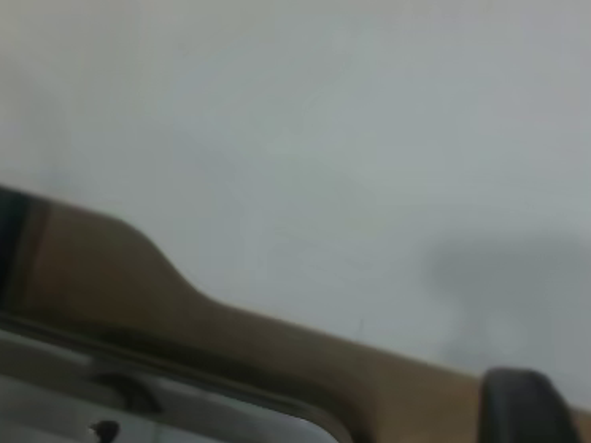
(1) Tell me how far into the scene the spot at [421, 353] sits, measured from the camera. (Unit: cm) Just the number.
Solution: 43.9
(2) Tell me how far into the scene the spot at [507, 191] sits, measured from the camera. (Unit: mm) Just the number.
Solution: 436
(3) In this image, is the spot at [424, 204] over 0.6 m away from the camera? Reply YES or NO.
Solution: NO.
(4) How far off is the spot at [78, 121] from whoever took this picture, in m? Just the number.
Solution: 0.457
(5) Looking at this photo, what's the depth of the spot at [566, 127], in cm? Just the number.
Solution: 43.3
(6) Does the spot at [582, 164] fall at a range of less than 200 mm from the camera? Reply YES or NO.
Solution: NO.
